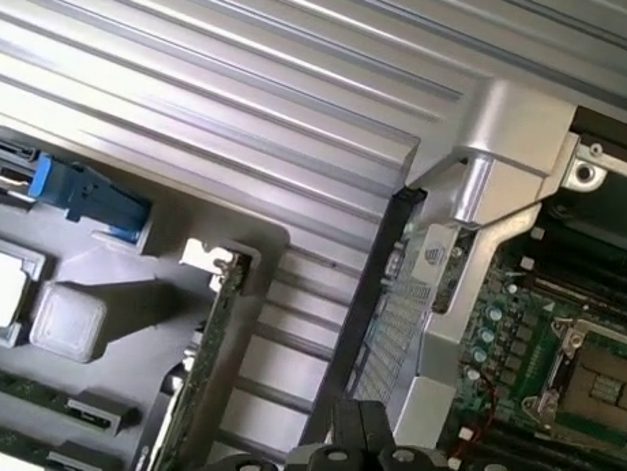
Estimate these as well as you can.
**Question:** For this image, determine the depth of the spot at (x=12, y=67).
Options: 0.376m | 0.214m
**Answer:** 0.376m

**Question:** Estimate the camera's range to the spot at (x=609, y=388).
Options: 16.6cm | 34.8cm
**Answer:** 34.8cm

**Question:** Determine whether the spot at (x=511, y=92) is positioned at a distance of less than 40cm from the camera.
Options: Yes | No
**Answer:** Yes

